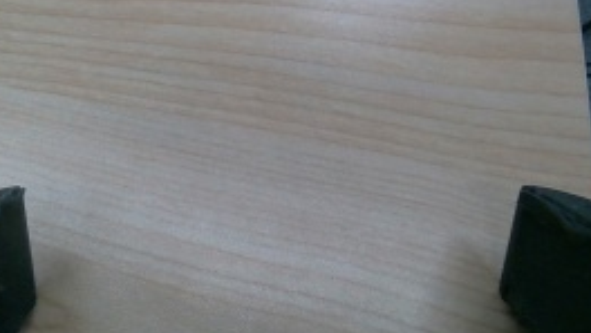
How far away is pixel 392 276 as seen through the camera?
10.1cm

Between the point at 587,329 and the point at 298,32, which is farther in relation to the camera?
the point at 298,32

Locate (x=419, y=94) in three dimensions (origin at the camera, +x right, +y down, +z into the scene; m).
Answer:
(0.029, -0.017, 0.123)

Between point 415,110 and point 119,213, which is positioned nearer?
point 119,213

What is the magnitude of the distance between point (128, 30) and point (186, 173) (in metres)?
0.045

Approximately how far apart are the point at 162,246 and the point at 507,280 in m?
0.067

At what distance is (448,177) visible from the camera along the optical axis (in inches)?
4.46

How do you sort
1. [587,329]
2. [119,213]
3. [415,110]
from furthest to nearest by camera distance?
[415,110], [119,213], [587,329]

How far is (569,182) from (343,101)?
0.172 ft

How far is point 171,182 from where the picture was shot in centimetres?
10.4

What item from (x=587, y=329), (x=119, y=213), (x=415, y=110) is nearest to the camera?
(x=587, y=329)

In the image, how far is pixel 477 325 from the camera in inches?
3.89

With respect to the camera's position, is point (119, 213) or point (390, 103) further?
point (390, 103)

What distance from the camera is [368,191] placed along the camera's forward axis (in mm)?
109

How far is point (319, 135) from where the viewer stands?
114 millimetres

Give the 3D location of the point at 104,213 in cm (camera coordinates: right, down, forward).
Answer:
(-4.1, 1.0, 9.8)

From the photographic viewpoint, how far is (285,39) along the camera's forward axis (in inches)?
4.98

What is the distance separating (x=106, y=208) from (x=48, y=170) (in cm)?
1.7

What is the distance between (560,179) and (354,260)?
2.02 inches

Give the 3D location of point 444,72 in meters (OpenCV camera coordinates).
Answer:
(0.036, -0.023, 0.127)

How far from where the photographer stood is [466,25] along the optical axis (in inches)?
5.33

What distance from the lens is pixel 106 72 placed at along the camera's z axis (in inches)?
4.53

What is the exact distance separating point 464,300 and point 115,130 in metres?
0.082
